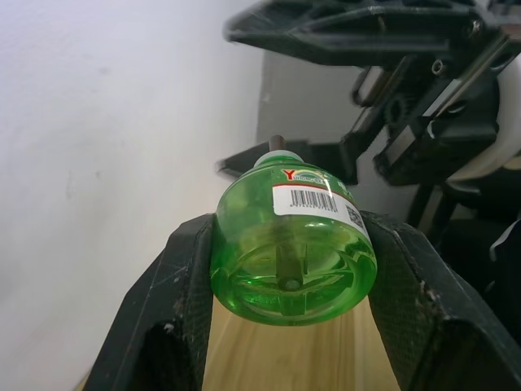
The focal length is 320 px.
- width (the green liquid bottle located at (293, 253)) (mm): 40
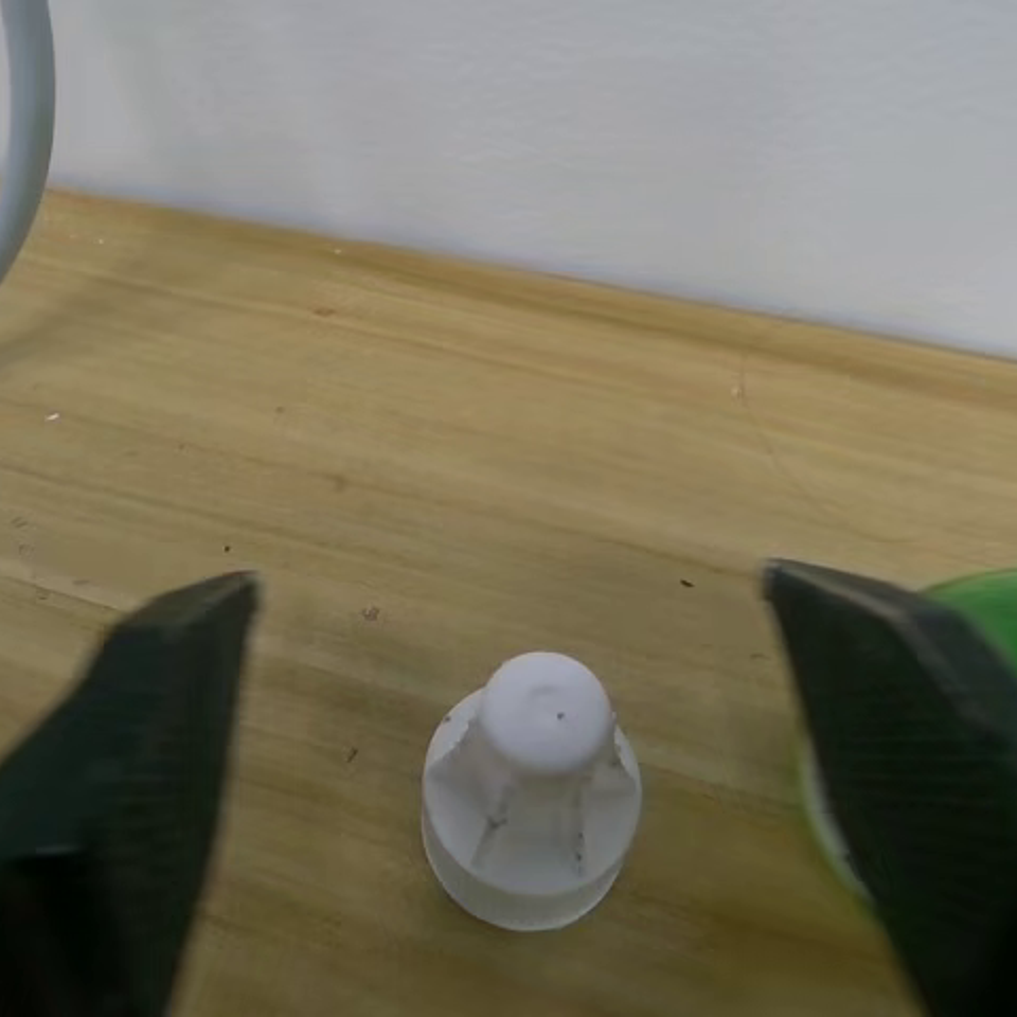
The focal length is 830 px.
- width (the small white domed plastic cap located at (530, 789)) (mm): 26
